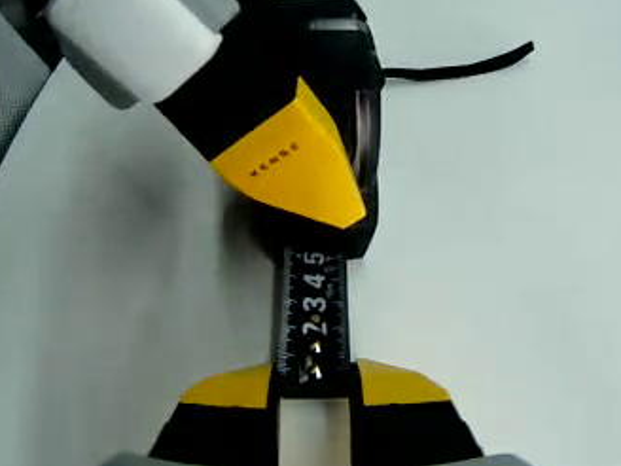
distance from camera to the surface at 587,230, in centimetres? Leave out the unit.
15.9
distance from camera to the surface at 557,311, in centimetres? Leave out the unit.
13.9
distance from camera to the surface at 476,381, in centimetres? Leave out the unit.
12.7
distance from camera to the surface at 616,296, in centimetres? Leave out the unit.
13.8
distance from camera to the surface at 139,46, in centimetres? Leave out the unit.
6.0
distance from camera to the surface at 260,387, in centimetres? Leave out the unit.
9.6
